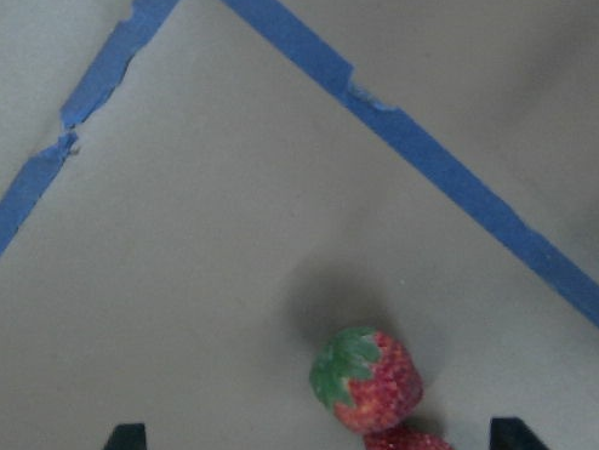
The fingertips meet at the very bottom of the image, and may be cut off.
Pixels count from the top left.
Which way should I jog the tool to line it up with the strawberry near (365, 380), left or right?
Answer: right
